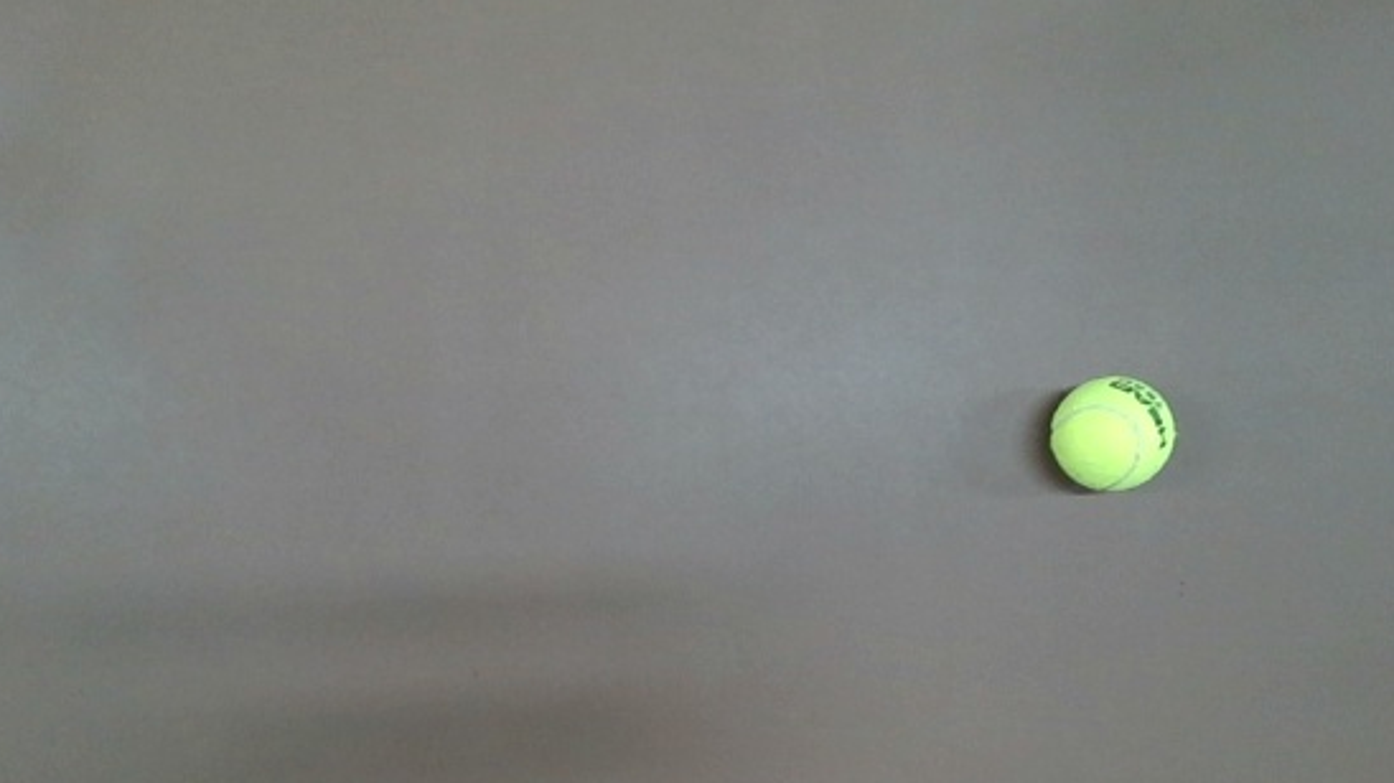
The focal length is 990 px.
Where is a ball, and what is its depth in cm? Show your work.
Pixel: (1112, 423)
Edges: (1112, 377), (1112, 489)
Size in pixels = 489 − 377 = 112 px
True size ≈ 6.4 cm
Distance from the camera = focal length × true size / size in pixels = 990 × 6.4 / 112 = 56.6 cm
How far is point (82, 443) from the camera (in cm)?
62.5
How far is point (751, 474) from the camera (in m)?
0.613
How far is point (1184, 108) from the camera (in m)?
0.588
